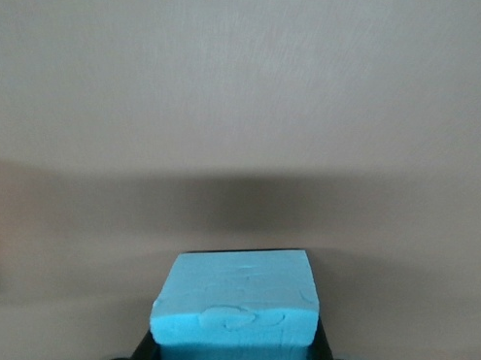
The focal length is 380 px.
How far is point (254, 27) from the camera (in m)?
0.168
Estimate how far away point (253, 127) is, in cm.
17.6
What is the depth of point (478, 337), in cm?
19.7
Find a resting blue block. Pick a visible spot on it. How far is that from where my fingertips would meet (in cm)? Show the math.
Where the fingertips would meet: at (238, 334), depth: about 16.4 cm
Resting blue block: at (234, 313), depth: about 12.8 cm
Ahead = object depth - fingertip depth = 12.8 - 16.4 = -3.6 cm
Right of the fingertips: about 0.1 cm
Down from the fingertips: about -2.1 cm
Total distance = sqrt(ahead^2 + right^2 + down^2) = sqrt((-3.6)^2 + 0.1^2 + (-2.1)^2) = 4.2 cm
